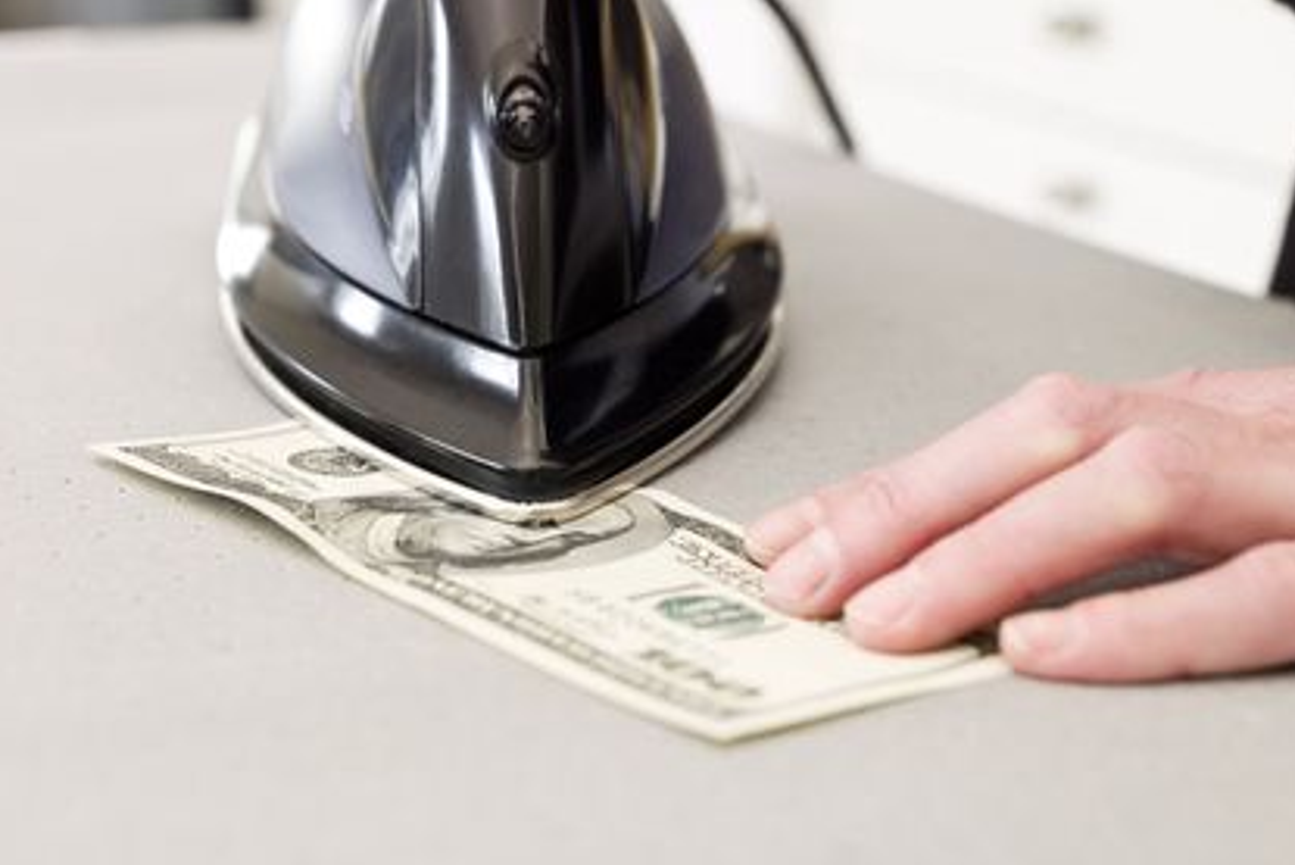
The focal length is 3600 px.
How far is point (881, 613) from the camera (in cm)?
52.6
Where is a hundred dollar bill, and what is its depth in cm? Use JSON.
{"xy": [569, 585], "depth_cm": 54.5}
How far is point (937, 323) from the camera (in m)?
0.691
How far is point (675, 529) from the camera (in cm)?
57.3
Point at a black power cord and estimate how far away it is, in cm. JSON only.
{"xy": [781, 17], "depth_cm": 86.7}
